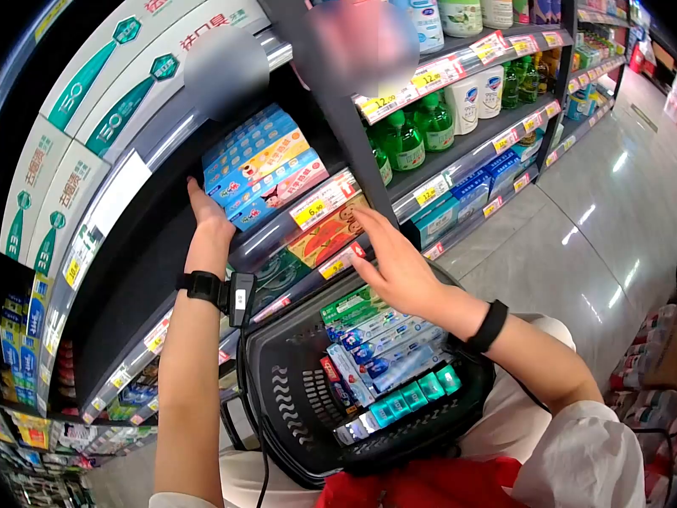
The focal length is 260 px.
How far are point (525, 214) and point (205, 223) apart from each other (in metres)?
0.983

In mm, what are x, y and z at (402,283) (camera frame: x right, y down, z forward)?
(69, 31, 277)

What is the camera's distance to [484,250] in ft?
2.648

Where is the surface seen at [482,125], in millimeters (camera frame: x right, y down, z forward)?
(333, -308, 490)

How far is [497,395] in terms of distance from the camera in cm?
29.5

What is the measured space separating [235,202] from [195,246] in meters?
0.084

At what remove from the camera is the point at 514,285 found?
72.8 centimetres

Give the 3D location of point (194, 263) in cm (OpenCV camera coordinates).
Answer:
(-18.1, 0.9, 29.1)

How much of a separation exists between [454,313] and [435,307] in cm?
2.3

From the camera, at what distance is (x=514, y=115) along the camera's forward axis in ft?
1.561

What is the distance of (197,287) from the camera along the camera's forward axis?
27.3 centimetres

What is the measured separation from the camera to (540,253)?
0.714 meters

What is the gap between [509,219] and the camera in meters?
0.787

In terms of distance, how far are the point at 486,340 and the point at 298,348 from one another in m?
0.522

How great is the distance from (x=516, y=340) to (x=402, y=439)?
325mm

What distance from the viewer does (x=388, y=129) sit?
45.9 centimetres

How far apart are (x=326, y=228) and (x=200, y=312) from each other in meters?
0.254

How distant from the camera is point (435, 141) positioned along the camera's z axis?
0.465 meters
